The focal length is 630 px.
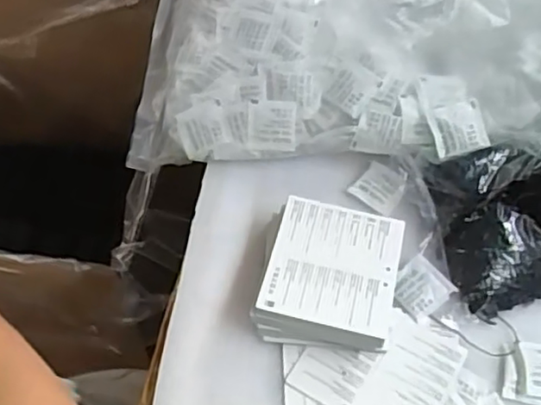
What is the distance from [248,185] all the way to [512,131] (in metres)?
0.224

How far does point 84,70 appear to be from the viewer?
1.041 m

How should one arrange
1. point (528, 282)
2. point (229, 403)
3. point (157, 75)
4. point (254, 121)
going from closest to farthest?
point (229, 403) < point (528, 282) < point (254, 121) < point (157, 75)

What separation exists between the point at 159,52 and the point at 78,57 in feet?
1.491

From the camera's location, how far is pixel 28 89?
1.071 meters

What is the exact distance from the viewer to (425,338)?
0.455 metres

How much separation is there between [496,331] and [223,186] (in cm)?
24.3

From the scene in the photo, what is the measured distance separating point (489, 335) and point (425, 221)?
0.100 metres

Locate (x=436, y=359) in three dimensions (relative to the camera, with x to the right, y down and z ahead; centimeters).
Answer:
(11.8, 11.2, 44.3)

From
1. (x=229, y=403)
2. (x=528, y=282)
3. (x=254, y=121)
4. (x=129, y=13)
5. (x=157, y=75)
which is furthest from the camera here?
(x=129, y=13)

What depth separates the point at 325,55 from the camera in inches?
20.92

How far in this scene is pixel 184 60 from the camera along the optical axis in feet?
1.850

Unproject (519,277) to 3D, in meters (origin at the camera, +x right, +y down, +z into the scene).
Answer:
(0.186, 0.056, 0.464)

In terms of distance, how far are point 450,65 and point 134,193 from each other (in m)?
0.403

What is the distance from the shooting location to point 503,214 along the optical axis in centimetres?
46.9

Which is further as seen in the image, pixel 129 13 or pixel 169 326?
pixel 129 13

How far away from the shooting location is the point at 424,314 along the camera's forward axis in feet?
1.525

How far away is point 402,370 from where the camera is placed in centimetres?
43.9

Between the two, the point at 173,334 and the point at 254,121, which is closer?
the point at 173,334

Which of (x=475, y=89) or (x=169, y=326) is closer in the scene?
(x=169, y=326)

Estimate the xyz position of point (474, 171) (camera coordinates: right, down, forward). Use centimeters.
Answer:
(16.0, -2.4, 48.8)

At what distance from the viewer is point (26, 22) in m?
0.955

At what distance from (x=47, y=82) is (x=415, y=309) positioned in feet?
2.684
